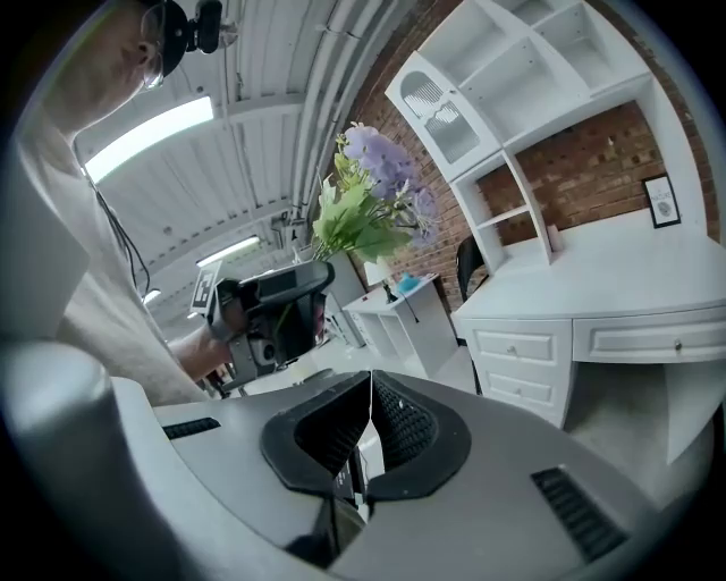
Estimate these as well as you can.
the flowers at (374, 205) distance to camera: 15.2 cm
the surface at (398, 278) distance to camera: 194.3 cm
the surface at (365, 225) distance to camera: 16.6 cm
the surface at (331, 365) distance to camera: 239.7 cm
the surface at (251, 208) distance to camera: 241.7 cm
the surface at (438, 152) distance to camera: 64.7 cm
